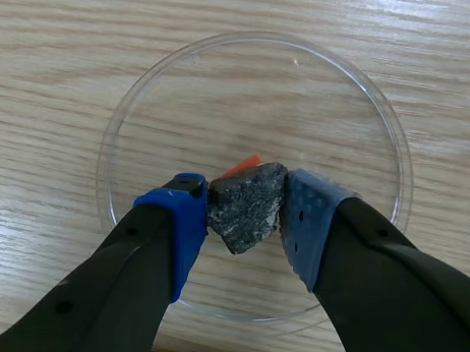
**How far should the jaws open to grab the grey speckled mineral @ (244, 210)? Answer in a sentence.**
From the image, the width of the grey speckled mineral @ (244, 210) is estimated at 2.3 cm.

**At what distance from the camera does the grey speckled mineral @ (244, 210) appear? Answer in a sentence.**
The depth of the grey speckled mineral @ (244, 210) is 13.1 cm.

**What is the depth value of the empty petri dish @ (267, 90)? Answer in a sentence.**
In this image, the depth of the empty petri dish @ (267, 90) is roughly 12.0 cm.

